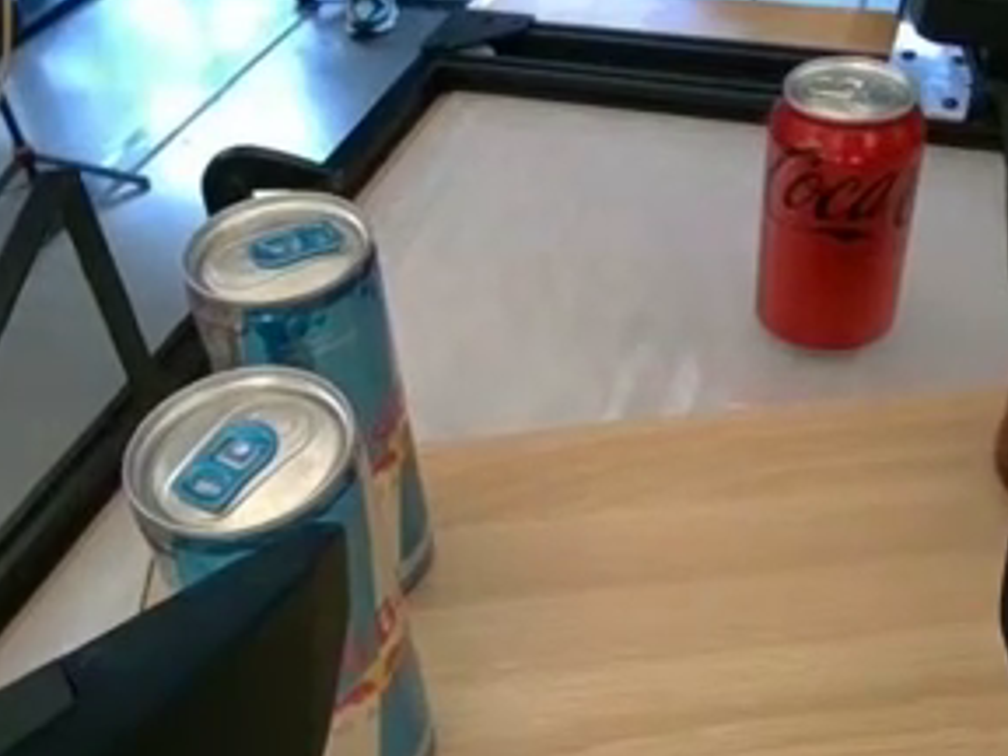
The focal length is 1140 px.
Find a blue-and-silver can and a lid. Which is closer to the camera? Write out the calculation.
Blue-and-silver can: pixel (285, 260), depth ≈ 30.2 cm
Lid: pixel (243, 449), depth ≈ 25.0 cm
Compare the depths: 25.0 < 30.2
Answer: lid
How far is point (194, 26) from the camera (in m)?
2.85
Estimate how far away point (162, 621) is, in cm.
8.4
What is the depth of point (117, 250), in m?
2.15
